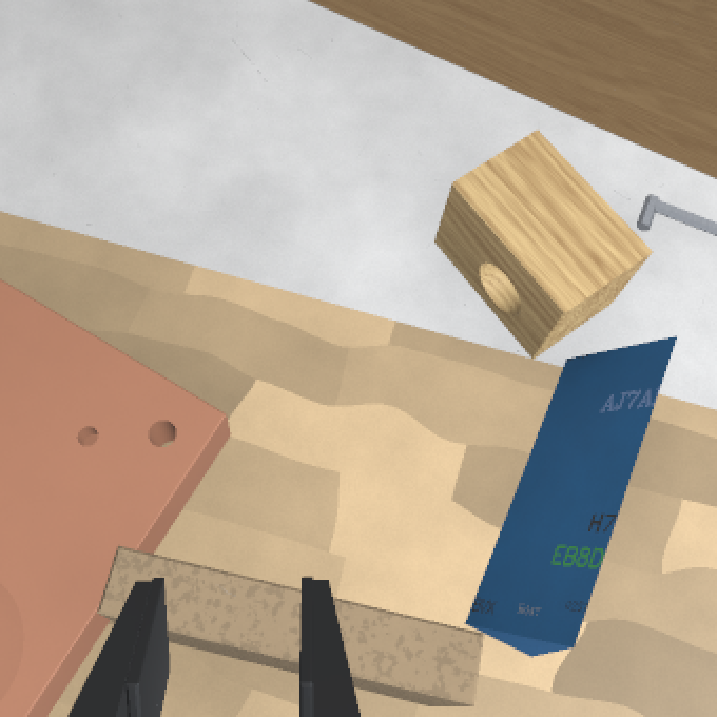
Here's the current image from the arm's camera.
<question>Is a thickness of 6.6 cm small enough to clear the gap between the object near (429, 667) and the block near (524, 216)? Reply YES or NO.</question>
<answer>YES.</answer>
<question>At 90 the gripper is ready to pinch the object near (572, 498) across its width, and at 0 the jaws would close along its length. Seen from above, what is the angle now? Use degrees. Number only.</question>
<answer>64</answer>
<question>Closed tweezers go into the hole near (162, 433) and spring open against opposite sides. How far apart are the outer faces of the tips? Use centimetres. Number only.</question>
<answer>0.9</answer>
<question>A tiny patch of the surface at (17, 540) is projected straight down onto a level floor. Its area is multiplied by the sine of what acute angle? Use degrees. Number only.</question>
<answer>90</answer>
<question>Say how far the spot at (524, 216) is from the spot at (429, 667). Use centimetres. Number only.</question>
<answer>16.3</answer>
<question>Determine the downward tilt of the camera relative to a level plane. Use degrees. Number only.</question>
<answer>70</answer>
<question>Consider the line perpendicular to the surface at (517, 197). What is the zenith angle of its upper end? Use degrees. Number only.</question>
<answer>0</answer>
